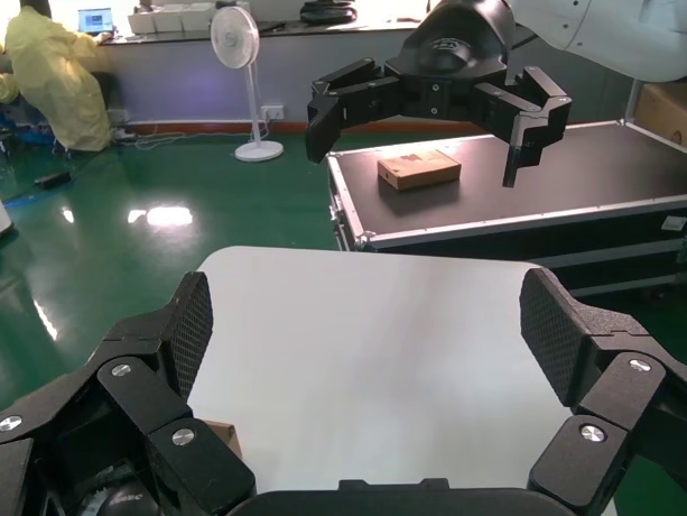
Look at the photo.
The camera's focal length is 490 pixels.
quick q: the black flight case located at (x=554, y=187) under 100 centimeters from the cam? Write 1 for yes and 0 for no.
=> 0
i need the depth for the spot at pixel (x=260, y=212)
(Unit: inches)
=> About 108.8 inches
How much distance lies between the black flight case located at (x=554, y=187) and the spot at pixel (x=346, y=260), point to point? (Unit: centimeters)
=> About 109.8 centimeters
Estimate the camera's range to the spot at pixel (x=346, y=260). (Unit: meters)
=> About 0.836 meters
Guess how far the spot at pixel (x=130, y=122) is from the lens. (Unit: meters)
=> About 3.871 meters
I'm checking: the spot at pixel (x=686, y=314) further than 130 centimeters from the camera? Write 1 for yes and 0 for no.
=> 1
